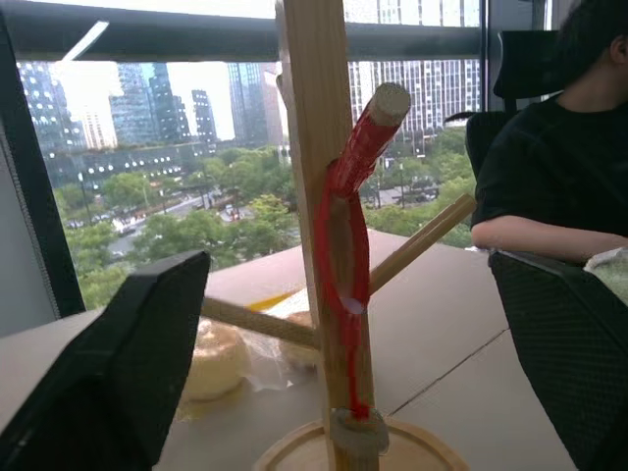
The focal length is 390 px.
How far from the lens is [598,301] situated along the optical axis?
0.219 feet

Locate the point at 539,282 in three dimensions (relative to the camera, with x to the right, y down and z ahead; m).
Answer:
(0.046, 0.009, 0.080)

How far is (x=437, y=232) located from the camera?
14.9cm

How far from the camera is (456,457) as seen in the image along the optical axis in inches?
8.46

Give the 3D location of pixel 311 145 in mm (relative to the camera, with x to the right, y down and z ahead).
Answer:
(-1, -32, 137)

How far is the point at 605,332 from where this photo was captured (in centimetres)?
6.3

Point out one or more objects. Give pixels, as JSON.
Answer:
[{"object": "red keychain", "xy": [342, 226]}]

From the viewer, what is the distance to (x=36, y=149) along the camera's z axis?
0.690m

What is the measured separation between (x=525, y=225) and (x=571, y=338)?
0.882 meters

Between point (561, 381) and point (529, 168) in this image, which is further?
point (529, 168)

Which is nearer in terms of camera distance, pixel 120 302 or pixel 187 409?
pixel 120 302

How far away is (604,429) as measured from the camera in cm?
6.3

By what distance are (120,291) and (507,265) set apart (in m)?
0.085

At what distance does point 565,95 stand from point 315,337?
1.021 m

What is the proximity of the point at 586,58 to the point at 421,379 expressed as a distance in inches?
36.03

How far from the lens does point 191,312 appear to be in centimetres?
8.5

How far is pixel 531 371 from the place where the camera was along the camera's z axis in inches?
3.23

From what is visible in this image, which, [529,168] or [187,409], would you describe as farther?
[529,168]
